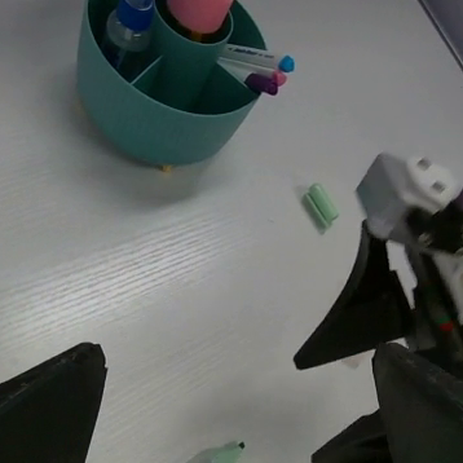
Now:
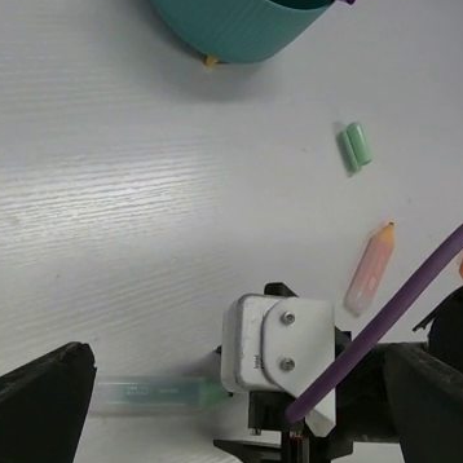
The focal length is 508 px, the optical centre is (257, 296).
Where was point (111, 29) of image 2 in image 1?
[73, 165]
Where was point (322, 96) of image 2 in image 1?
[279, 166]
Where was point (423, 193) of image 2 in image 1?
hidden
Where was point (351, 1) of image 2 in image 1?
[273, 93]
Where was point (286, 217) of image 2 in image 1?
[266, 289]
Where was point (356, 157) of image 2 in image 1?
[323, 215]
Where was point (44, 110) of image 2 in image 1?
[26, 254]
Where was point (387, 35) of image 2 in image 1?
[331, 91]
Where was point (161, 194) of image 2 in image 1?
[143, 299]
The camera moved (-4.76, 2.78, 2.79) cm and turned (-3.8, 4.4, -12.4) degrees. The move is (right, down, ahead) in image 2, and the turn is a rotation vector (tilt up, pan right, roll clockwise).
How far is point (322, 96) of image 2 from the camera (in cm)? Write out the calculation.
In image 1: (279, 166)
Lens distortion: small
Without the rotation = (279, 166) rotated by (3.8, -4.4, 12.4) degrees = (272, 134)
Disparity in x = 272 - 322 = -50 px
Pixels from centre = 272 - 257 = 15 px
Depth = (focal length * move right - pixels from centre * move ahead) / disparity = (508 * (-4.76) - 15 * 2.79) / (-50) = (-2418.08 - 41.85) / (-50) = -2459.93 / (-50) = 49.2 cm
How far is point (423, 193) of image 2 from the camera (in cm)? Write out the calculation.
In image 1: hidden, so can't triangulate
Depth: about 54.3 cm
